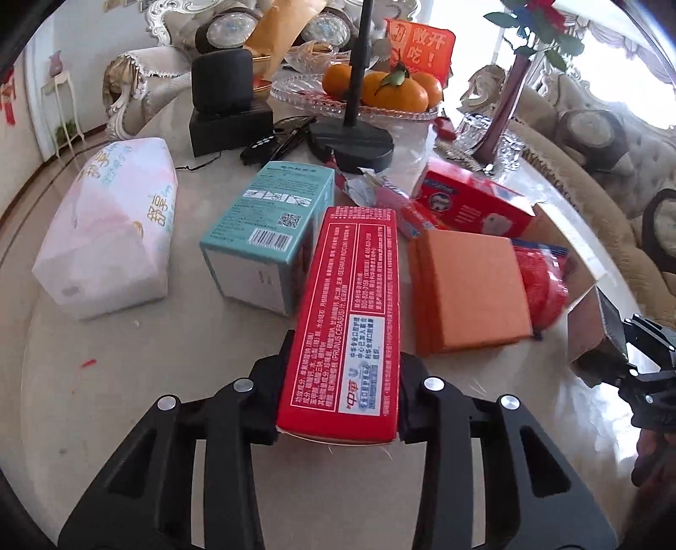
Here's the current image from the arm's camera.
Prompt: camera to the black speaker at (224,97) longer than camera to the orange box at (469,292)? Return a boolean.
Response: true

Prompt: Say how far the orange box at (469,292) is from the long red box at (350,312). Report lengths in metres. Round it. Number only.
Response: 0.07

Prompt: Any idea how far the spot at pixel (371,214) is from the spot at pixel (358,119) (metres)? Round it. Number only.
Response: 0.25

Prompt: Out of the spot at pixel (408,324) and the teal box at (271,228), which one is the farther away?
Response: spot at pixel (408,324)

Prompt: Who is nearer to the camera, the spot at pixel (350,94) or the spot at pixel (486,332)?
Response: spot at pixel (486,332)

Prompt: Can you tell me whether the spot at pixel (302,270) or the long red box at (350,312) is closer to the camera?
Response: long red box at (350,312)

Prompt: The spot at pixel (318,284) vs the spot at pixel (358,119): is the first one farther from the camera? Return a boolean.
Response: false

